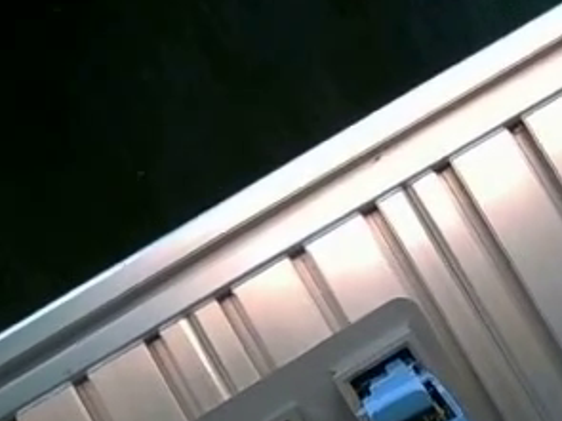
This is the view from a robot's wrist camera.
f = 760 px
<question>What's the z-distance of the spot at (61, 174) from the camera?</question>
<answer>121.5 centimeters</answer>
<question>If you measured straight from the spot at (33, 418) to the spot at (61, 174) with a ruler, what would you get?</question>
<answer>89.9 centimeters</answer>
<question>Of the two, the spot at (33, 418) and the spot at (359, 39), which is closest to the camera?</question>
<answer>the spot at (33, 418)</answer>
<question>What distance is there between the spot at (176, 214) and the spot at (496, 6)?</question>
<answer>58.6 centimeters</answer>
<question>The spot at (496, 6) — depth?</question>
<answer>115.7 centimeters</answer>
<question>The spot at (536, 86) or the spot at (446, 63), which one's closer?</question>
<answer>the spot at (536, 86)</answer>
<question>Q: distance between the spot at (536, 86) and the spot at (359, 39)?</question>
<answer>85.3 centimeters</answer>
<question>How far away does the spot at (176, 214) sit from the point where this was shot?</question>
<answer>118.3 centimeters</answer>
